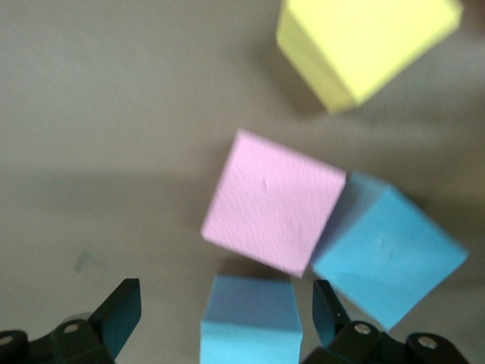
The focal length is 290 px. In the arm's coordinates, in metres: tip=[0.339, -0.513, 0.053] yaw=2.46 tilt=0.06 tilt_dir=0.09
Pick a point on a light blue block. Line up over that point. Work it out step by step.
Light blue block: pixel (250, 321)
Where the gripper would land: (234, 255)
Gap right in the picture ≈ 0.013 m
Gap up in the picture ≈ -0.023 m
Picture right, in the arm's axes = (cos(yaw), sin(yaw)) = (cos(2.46), sin(2.46)) = (-0.777, 0.630)
Picture up, in the arm's axes = (-sin(yaw), cos(yaw)) = (-0.630, -0.777)
Move = gap right × picture right + gap up × picture up = 0.013 × (-0.777, 0.630) + (-0.023) × (-0.630, -0.777) = (0.004, 0.026) m
Goal = tip + move = (0.339, -0.513) + (0.004, 0.026) = (0.343, -0.487) m
Length of the move = √(0.004² + 0.026²) = 0.026 m
Lined up before the move (within 0.02 m)? 0.026 ≥ 0.02, so no
